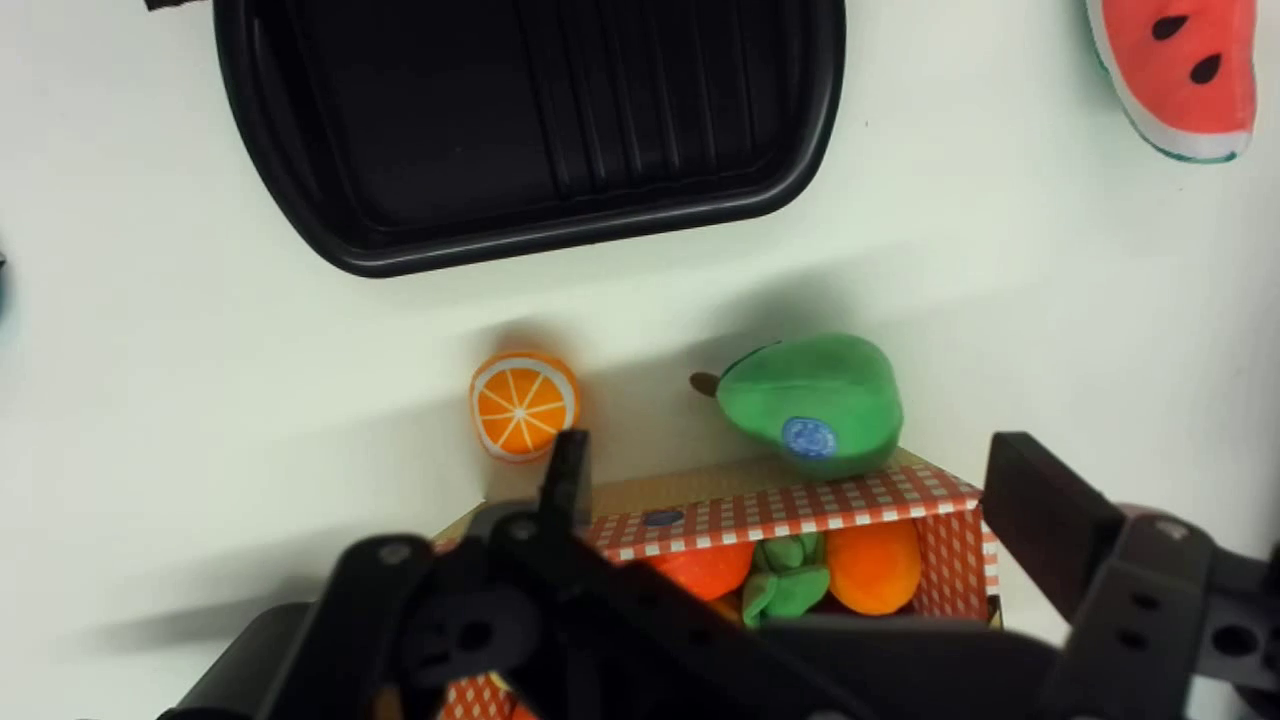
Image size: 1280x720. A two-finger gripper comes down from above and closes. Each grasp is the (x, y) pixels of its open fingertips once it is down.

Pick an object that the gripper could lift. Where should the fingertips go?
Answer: [[455, 397], [605, 369]]

